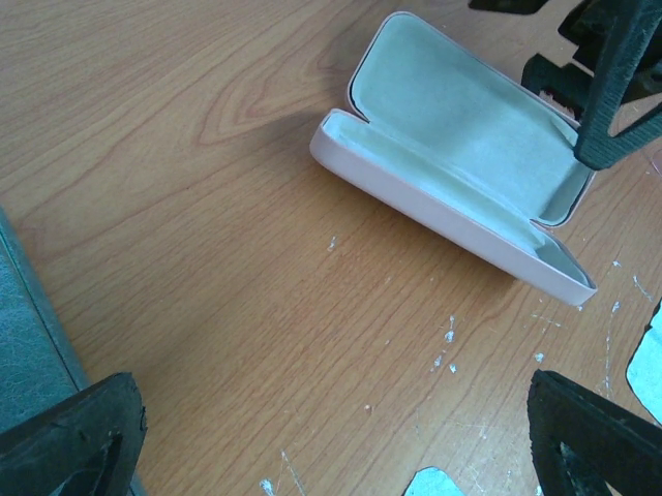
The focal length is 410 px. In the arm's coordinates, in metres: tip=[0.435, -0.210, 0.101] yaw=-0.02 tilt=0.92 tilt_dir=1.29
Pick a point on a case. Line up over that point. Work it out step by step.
Case: pixel (445, 138)
Spot straight below the gripper: (266, 416)
Error right in the picture ≈ 0.100 m
Error up in the picture ≈ 0.163 m
Picture right, in the arm's axes = (cos(yaw), sin(yaw)) = (cos(-0.02), sin(-0.02)) = (1.000, -0.020)
Picture up, in the arm's axes = (-sin(yaw), cos(yaw)) = (0.020, 1.000)
Move = error right * picture right + error up * picture up = 0.100 * (1.000, -0.020) + 0.163 * (0.020, 1.000) = (0.103, 0.161) m
Goal = tip + move = (0.435, -0.210) + (0.103, 0.161) = (0.538, -0.049) m
Distance to move = sqrt(0.103^2 + 0.161^2) = 0.191 m
Already lined up (within 0.02 m)? 0.191 >= 0.02, so no
